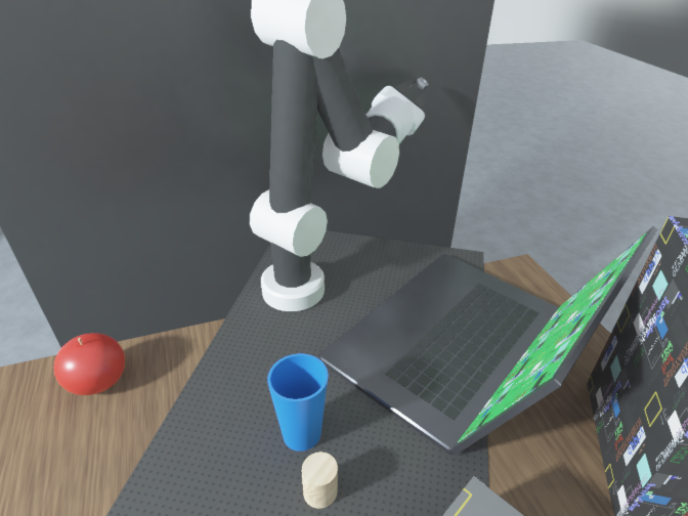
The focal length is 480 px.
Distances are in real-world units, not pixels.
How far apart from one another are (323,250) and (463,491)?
0.53 meters

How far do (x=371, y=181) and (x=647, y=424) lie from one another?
44.2 cm

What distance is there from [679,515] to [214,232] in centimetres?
85.9

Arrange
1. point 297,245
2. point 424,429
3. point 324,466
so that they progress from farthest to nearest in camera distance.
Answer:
point 297,245 → point 424,429 → point 324,466

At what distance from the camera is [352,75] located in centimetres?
88.8

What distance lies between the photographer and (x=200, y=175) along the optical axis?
2.991 feet

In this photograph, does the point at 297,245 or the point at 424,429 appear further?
the point at 297,245

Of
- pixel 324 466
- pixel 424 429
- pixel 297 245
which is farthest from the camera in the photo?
pixel 297 245

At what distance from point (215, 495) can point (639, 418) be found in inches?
18.41

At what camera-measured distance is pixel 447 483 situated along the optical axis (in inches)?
21.54

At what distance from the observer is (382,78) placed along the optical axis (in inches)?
35.77

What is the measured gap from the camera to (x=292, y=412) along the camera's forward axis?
522 millimetres

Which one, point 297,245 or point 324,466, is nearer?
point 324,466

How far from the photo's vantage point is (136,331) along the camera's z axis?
107.4cm

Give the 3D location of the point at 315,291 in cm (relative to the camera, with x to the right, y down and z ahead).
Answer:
(-4.4, 5.3, 76.9)

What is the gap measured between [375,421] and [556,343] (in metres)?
0.24

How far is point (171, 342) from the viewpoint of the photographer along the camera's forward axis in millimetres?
724

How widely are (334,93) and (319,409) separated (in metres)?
0.39

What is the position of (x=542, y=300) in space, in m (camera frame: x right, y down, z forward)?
(0.332, 0.071, 0.782)

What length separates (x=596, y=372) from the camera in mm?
631

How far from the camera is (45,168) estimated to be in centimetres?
82.4

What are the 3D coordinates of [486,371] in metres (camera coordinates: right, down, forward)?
(0.201, 0.159, 0.662)
